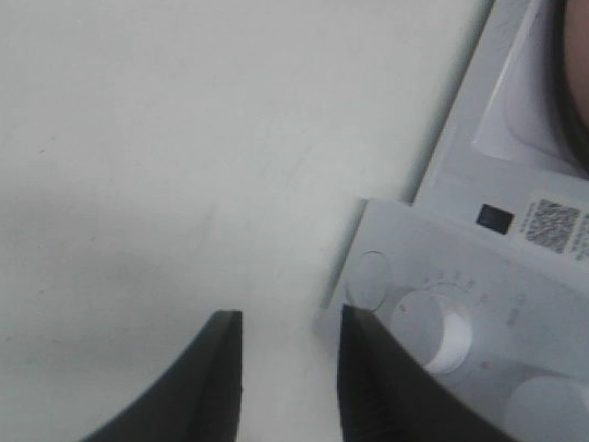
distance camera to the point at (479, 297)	25.5 cm
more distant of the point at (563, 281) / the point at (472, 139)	The point at (472, 139)
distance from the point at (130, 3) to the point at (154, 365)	20.0 cm
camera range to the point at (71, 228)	28.0 cm
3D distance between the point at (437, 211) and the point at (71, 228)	19.3 cm
